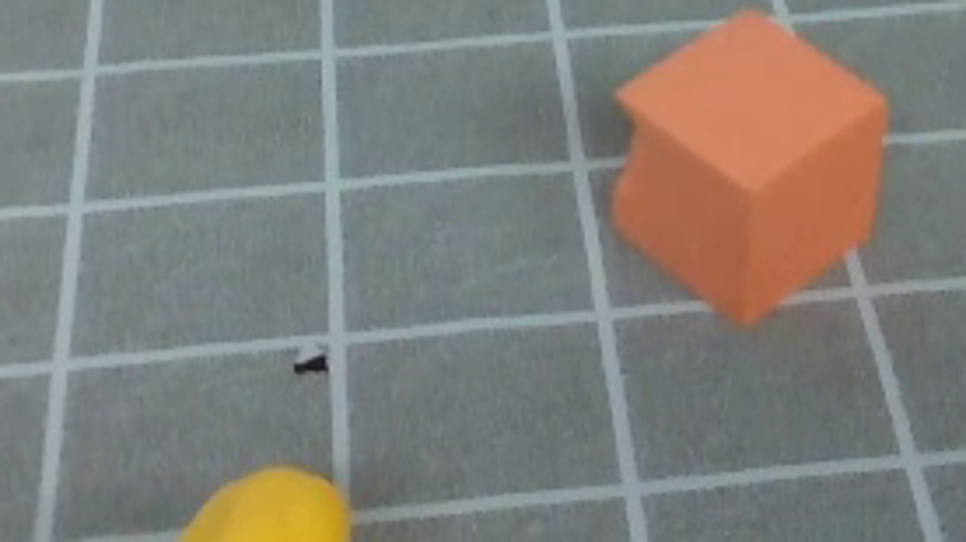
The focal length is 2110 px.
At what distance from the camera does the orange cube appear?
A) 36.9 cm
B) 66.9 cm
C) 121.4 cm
A) 36.9 cm
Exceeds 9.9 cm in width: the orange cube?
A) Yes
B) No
B) No
